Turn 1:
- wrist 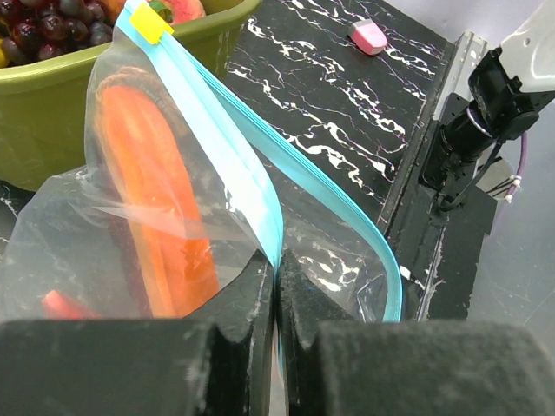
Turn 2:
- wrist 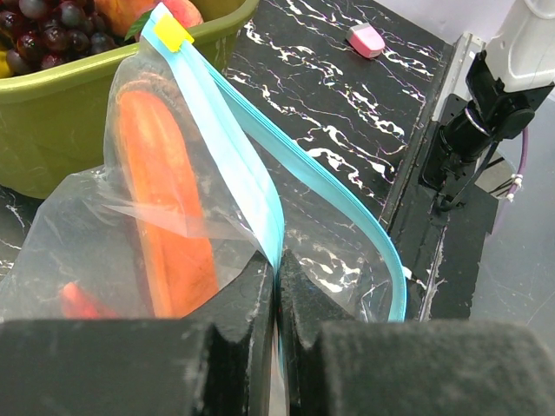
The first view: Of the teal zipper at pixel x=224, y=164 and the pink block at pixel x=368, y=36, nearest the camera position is the teal zipper.
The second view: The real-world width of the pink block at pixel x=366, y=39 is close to 2.3 inches.
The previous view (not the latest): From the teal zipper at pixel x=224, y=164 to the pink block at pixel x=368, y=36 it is 20.9 inches.
